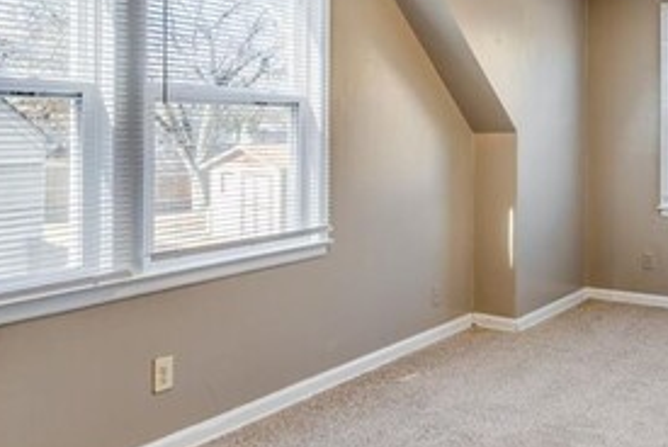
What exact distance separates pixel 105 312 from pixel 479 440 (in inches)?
55.7

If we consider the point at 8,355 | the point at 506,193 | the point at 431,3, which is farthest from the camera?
the point at 506,193

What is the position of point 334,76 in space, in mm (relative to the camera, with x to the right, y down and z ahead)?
(8, -673, 3570)

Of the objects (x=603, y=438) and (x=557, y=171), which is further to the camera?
(x=557, y=171)

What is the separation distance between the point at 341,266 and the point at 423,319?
78 centimetres

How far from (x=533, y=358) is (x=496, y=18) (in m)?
1.81

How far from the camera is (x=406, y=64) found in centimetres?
403

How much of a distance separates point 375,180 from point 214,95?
1069mm

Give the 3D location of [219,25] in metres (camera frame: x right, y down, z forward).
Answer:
(-0.43, -0.77, 3.08)

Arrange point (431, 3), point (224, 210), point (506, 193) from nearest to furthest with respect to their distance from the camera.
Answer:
1. point (224, 210)
2. point (431, 3)
3. point (506, 193)

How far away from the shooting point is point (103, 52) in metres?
2.69

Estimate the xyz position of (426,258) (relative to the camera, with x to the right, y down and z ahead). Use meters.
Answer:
(0.51, 0.18, 4.27)

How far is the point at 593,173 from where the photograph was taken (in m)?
5.21

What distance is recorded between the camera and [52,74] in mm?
2563

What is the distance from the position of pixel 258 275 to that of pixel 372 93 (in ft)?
3.56

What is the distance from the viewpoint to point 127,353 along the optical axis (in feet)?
9.43

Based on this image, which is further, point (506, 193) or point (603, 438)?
point (506, 193)

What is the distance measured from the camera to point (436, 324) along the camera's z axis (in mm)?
4378

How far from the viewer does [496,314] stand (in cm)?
460

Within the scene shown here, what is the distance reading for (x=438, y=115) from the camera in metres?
4.28

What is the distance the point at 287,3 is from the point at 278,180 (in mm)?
759

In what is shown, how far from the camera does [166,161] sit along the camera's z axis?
294 cm

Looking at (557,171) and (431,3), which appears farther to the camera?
(557,171)
